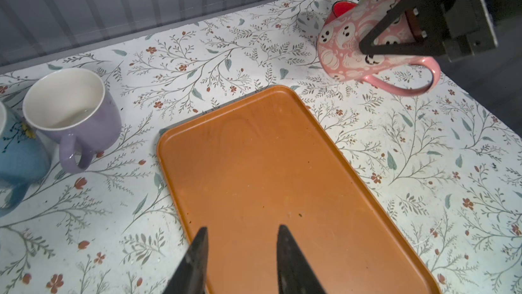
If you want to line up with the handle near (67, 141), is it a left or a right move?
Left, I think.
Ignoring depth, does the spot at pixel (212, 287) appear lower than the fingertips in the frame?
Yes.
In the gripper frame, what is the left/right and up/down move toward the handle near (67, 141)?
Move 7.9 in left and 1.9 in down.
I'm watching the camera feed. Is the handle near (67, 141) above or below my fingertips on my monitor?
In the image, the handle near (67, 141) is above the fingertips.
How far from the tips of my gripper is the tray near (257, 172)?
I estimate 9.6 in.
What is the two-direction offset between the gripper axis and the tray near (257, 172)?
It's 1.1 in right and 5.3 in down in the gripper's frame.
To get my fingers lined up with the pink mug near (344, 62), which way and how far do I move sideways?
Should be 5.5 in right.
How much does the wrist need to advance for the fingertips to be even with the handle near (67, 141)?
5.9 in more.
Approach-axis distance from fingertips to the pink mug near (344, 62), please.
Close to 8.7 in.
